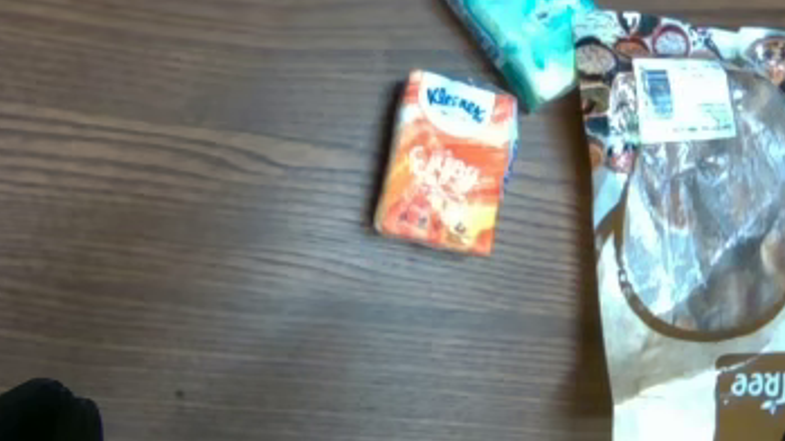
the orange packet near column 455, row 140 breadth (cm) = 5.3
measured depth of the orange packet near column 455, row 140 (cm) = 31.9
